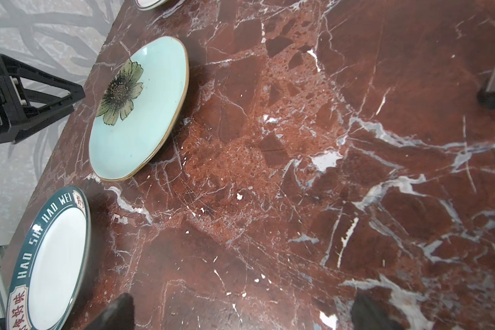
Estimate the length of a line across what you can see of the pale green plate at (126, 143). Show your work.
Actual size: about 19.2 cm
Edge pixels: (106, 179), (172, 37)
Size in the image = sqrt((172 - 106)^2 + (179 - 37)^2) = 157 px
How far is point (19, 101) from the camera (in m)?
0.235
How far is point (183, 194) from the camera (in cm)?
24.9
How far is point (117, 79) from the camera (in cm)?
37.5
